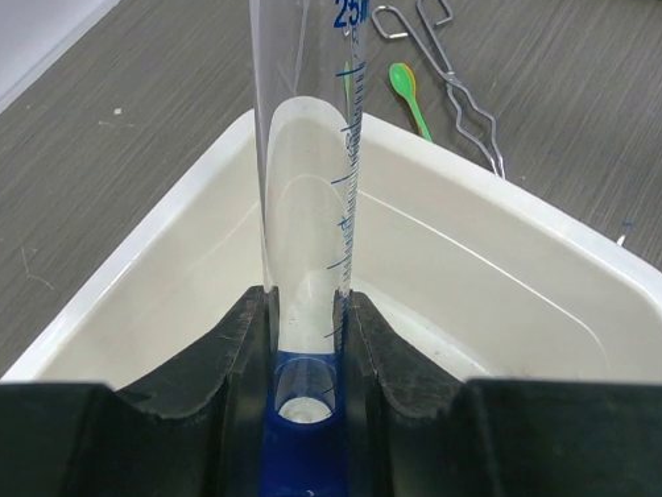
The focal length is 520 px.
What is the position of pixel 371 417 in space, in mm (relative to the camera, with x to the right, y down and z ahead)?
(6, 25, 76)

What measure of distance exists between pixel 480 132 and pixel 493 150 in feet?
0.070

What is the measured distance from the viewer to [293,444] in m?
0.128

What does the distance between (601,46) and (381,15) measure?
0.209 meters

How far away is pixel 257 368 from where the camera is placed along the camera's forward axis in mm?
110

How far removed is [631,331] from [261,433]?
0.175 meters

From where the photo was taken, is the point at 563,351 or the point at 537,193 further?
the point at 537,193

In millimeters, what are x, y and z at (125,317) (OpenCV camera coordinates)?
(-97, 32, 240)

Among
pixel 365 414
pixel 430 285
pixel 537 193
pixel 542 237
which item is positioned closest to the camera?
pixel 365 414

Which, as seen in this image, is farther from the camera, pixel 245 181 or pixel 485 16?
pixel 485 16

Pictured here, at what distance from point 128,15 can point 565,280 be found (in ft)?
1.694

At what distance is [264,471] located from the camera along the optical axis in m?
0.120

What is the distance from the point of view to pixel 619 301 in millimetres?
223

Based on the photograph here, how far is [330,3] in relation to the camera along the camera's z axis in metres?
0.086

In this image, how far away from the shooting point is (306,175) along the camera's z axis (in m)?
0.103

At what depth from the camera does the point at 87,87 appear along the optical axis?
0.504 meters

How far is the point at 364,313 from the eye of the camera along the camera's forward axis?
121 mm

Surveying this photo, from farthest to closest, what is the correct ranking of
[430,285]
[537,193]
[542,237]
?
[537,193] → [430,285] → [542,237]

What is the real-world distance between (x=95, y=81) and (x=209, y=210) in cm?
34.4

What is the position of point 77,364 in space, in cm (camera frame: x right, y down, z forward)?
(-11.4, 5.2, 22.7)

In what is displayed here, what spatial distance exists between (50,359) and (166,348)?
7.9cm

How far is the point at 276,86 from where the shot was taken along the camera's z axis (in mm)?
94
